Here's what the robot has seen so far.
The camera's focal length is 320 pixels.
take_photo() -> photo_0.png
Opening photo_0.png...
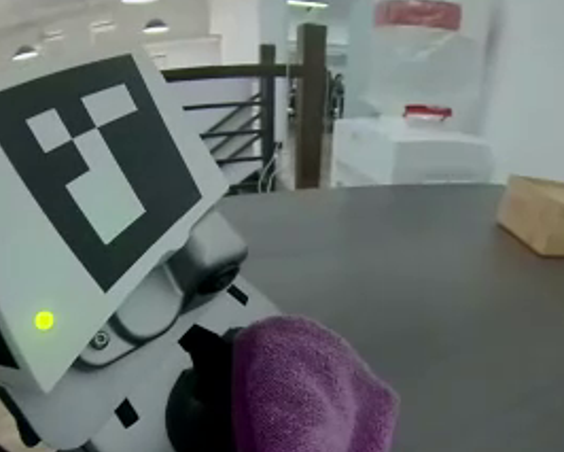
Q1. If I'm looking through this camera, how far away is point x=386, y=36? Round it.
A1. 64 cm

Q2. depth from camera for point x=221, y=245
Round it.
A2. 12 cm

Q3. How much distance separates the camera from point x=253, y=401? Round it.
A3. 8 cm

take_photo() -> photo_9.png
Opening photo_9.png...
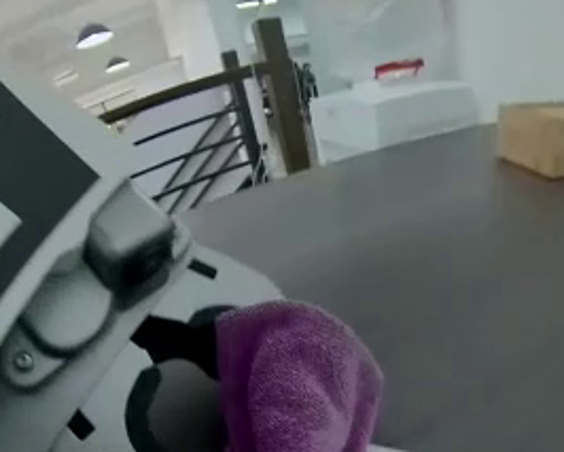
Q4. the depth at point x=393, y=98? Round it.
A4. 61 cm

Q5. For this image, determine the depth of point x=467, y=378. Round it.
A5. 15 cm

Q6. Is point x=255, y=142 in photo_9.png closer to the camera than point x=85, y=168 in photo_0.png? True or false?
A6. false

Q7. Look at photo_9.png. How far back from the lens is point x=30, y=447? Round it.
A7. 7 cm

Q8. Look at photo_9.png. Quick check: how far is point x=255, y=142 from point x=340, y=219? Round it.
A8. 243 cm

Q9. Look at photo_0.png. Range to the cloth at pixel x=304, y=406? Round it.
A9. 8 cm

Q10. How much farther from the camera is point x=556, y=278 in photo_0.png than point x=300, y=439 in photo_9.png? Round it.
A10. 24 cm

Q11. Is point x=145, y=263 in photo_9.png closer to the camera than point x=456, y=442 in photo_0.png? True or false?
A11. true

